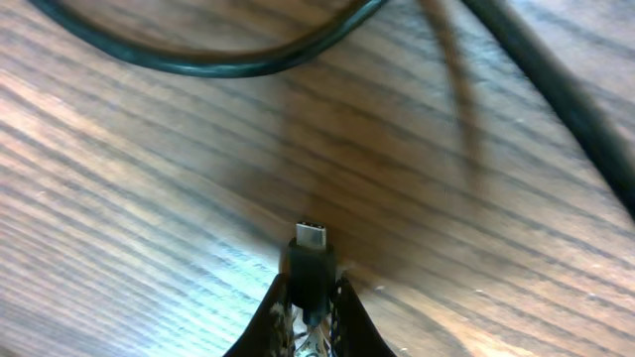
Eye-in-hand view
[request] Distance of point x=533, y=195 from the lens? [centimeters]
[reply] ~8.5 centimeters.
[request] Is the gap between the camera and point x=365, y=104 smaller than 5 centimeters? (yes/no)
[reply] No.
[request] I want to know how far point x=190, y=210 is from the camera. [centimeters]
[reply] ~9.0 centimeters.
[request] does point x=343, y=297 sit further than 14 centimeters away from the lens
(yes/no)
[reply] No.
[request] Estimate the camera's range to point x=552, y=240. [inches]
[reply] ~3.5 inches.
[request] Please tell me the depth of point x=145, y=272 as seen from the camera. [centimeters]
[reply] ~9.8 centimeters.
